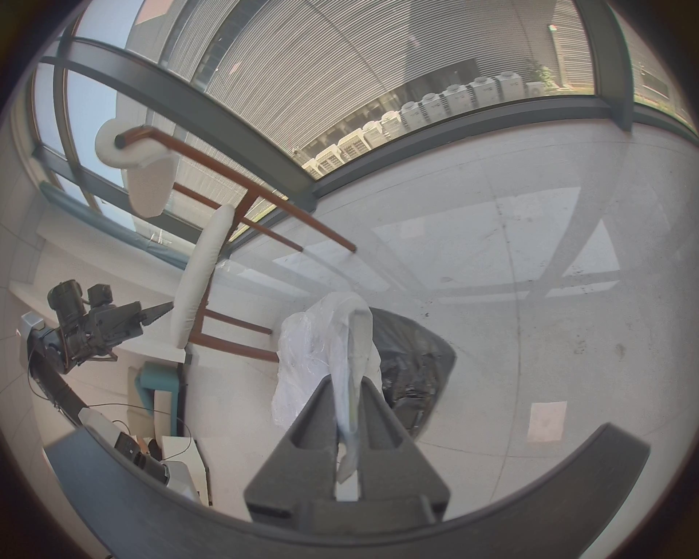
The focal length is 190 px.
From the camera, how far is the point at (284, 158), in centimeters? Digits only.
79.0
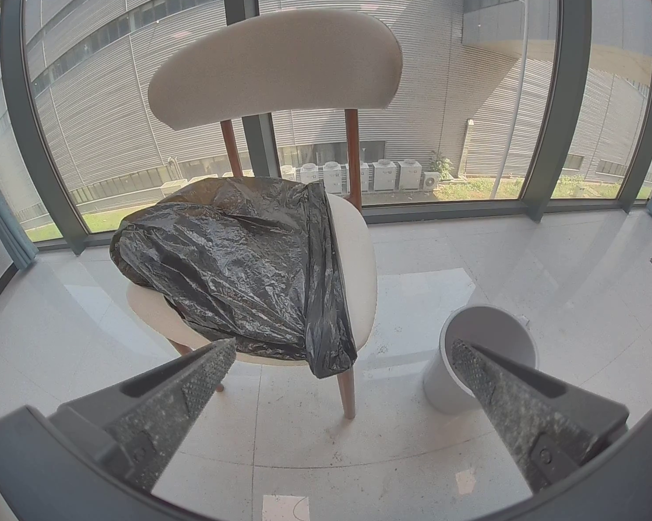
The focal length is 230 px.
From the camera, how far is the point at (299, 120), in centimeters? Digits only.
83.1
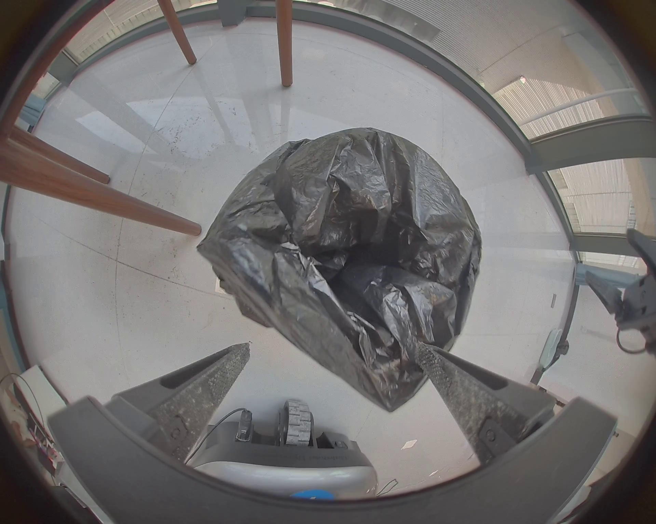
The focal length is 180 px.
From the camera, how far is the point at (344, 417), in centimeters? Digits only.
45.6
